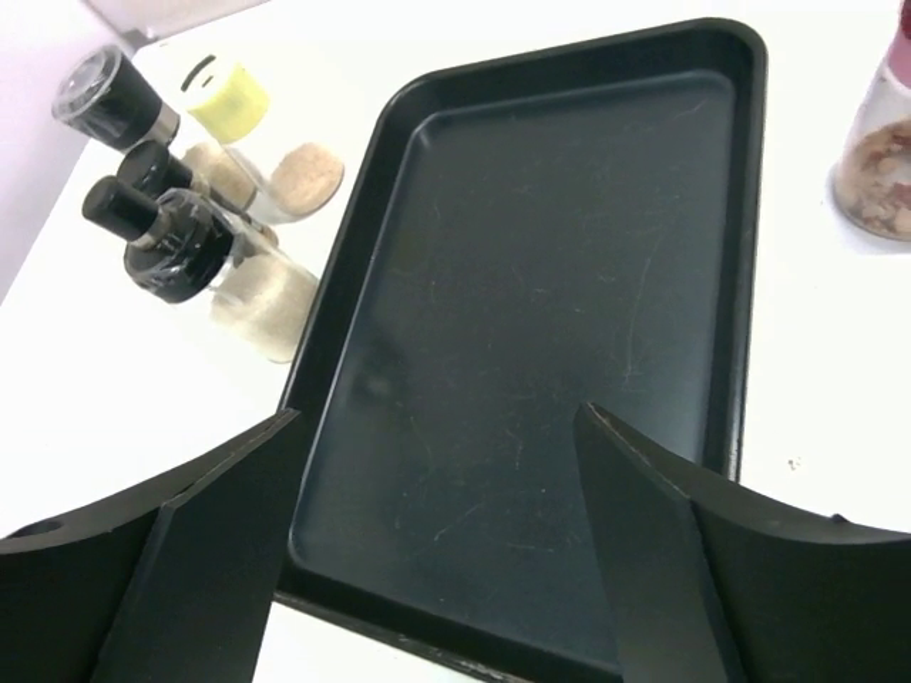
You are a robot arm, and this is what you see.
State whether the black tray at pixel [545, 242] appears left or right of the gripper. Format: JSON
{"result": "right"}

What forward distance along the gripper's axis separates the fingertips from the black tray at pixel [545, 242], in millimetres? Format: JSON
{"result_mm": 168}

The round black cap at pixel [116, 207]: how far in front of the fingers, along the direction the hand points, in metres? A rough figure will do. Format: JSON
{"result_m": 0.14}

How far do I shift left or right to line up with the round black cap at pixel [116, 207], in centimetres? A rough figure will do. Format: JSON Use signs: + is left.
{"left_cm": 16}

